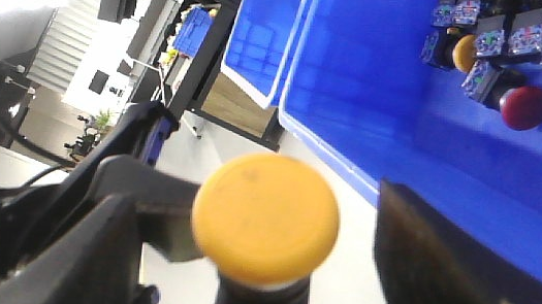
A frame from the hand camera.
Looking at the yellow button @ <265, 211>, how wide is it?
3.7 cm

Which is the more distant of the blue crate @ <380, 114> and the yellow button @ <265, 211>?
The blue crate

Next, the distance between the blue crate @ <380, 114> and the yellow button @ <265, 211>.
47.0 cm

